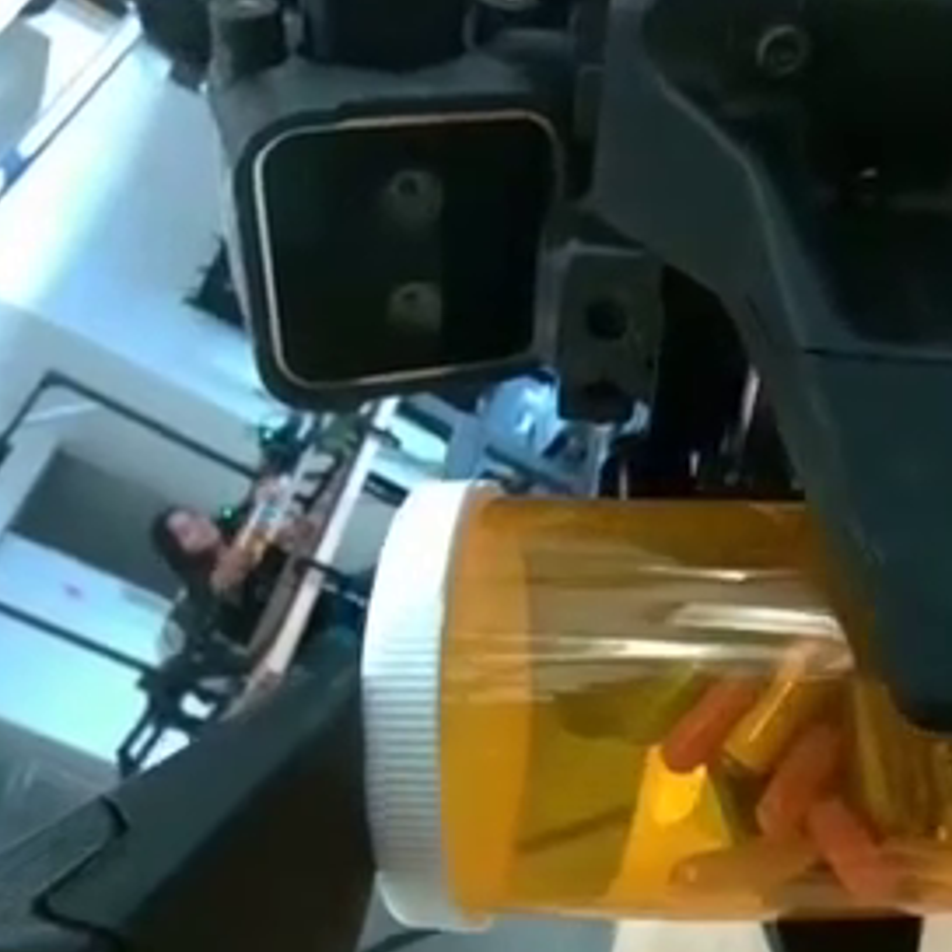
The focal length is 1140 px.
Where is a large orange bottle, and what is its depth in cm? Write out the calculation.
Position in the image: (652, 757)
Edges: (756, 505), (756, 918)
Apparent size = 918 - 505 = 413 px
True size: about 3.6 cm
Distance from the camera = focal length * true size / apparent size = 1140 * 3.6 / 413 = 9.9 cm
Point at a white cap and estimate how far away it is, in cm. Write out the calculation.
Position in the image: (404, 638)
Edges: (420, 484), (424, 925)
Apparent size = sqrt((424 - 420)^2 + (925 - 484)^2) = 441 px
True size: about 3.9 cm
Distance from the camera = focal length * true size / apparent size = 1140 * 3.9 / 441 = 10.1 cm
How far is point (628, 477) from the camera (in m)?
0.16
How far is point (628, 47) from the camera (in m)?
0.12
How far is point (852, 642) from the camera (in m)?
0.09
